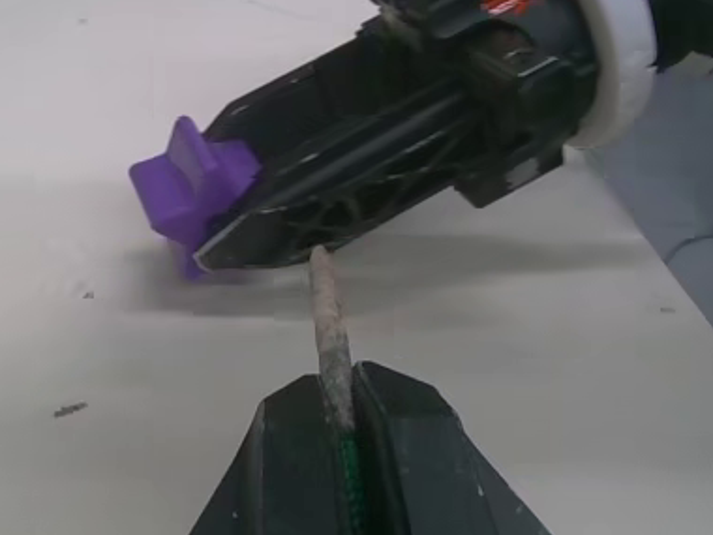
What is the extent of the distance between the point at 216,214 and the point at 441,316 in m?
0.065

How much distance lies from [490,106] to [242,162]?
6.2 centimetres

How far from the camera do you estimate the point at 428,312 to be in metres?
0.200

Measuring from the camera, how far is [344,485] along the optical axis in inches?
2.78

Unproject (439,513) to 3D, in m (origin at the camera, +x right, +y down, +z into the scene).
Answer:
(0.007, 0.022, 0.066)

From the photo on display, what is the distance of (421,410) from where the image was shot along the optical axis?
7.9 centimetres

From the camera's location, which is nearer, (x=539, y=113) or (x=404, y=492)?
(x=404, y=492)

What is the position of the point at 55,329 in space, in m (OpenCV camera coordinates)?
(-0.077, 0.016, 0.182)

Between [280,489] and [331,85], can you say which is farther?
[331,85]

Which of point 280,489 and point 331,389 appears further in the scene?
point 331,389

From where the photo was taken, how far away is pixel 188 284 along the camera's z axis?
20.1cm

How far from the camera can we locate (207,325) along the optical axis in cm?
18.8

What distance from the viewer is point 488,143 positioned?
180mm

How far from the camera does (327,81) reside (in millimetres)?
209

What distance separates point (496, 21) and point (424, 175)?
36 mm

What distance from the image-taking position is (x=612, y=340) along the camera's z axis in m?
0.201

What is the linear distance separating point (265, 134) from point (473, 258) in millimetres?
71
